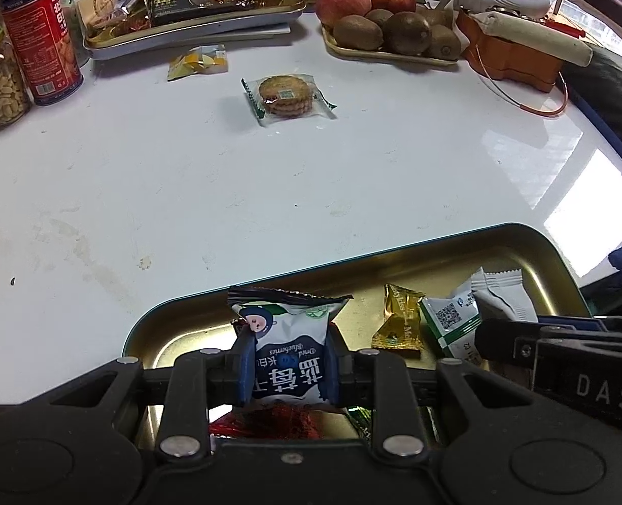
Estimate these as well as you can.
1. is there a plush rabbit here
No.
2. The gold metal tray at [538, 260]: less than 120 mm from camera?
No.
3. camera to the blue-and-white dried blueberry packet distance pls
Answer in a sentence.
Along the camera's viewing axis, the blue-and-white dried blueberry packet is 137 mm out.
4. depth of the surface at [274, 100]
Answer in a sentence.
Seen from the camera, the surface at [274, 100] lies at a depth of 342 mm.
